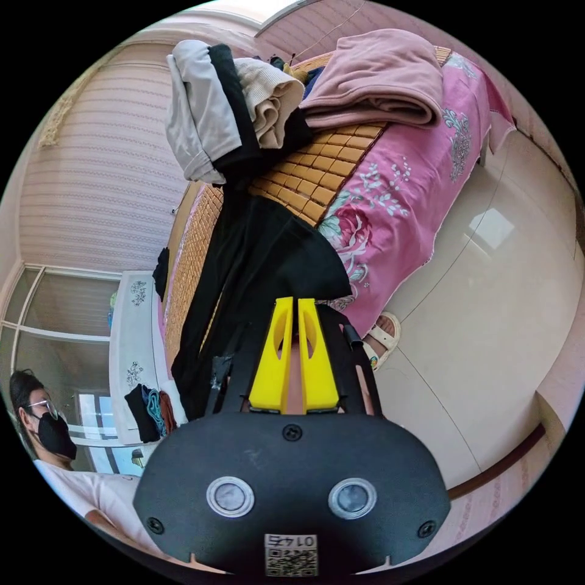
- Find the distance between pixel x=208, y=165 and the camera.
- About 31.0 centimeters
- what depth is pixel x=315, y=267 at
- About 25.6 centimeters
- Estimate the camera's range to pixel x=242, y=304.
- About 39.4 centimeters
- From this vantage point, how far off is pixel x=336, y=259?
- About 23.9 centimeters
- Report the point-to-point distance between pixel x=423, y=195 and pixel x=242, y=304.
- About 42.2 centimeters
